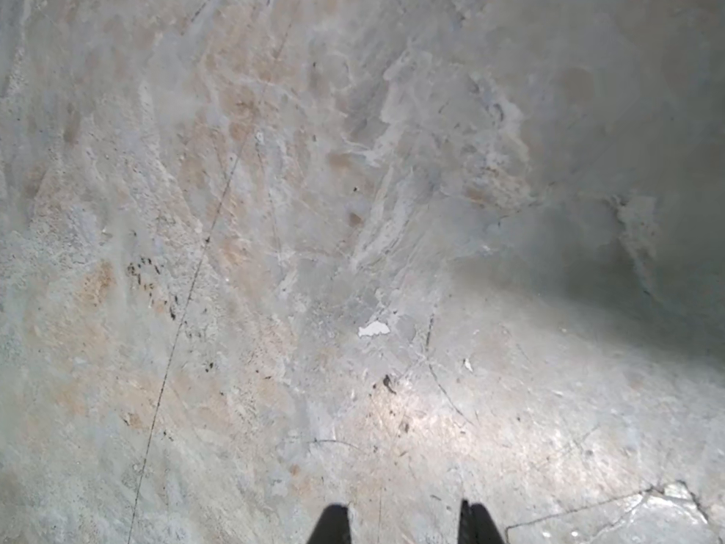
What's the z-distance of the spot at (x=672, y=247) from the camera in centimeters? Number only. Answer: 10.9
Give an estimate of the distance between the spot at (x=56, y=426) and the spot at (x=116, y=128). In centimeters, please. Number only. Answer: 15.5
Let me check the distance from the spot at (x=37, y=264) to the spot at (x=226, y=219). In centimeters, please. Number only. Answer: 12.8
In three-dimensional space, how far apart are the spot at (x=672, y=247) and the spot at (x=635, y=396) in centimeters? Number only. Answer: 3.6
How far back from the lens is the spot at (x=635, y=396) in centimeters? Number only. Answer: 11.9
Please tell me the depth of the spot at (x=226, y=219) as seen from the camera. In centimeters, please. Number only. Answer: 17.8
